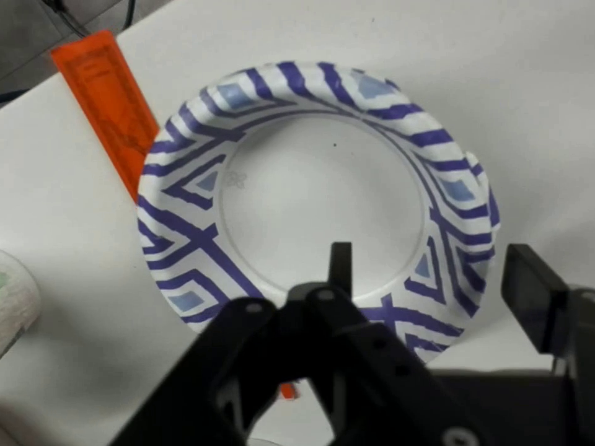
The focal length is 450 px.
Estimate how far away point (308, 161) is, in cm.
21.0
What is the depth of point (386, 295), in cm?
22.9
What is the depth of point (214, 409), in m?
0.083
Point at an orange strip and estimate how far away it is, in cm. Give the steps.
Position in the image: (108, 104)
Edge pixels: (92, 127), (144, 97)
Size in the image = √((144 − 92)² + (127 − 97)²) = 60 px
Actual size ≈ 2.9 cm
Distance from the camera = focal length × actual size / size in the image = 450 × 2.9 / 60 = 21.8 cm
